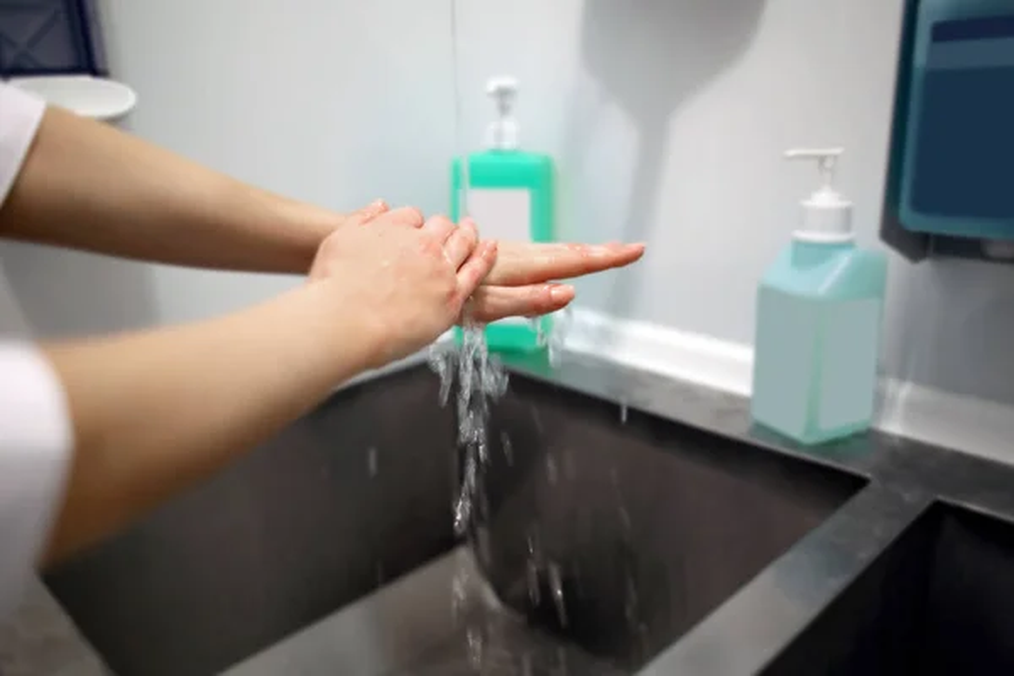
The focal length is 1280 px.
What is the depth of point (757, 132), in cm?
98.1
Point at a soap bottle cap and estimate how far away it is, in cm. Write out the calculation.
Pixel: (823, 201)
Opposite edges: (818, 149), (828, 242)
Apparent size = sqrt((828 - 818)^2 + (242 - 149)^2) = 94 px
Real size: about 6.4 cm
Depth = focal length * real size / apparent size = 1280 * 6.4 / 94 = 87.1 cm
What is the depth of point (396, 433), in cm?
110.7
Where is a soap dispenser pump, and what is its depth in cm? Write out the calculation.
Pixel: (818, 321)
Opposite edges: (812, 443), (832, 149)
Apparent size = sqrt((832 - 812)^2 + (443 - 149)^2) = 295 px
Real size: about 20.8 cm
Depth = focal length * real size / apparent size = 1280 * 20.8 / 295 = 90.3 cm
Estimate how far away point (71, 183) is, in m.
0.782
